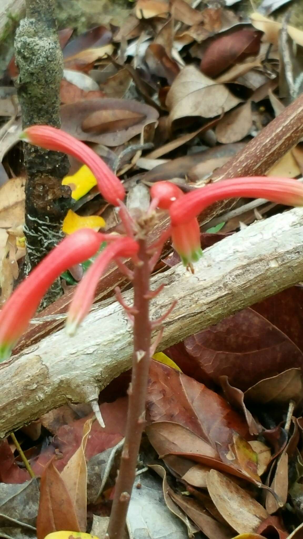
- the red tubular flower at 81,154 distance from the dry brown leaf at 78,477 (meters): 0.122
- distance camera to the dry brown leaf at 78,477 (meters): 0.271
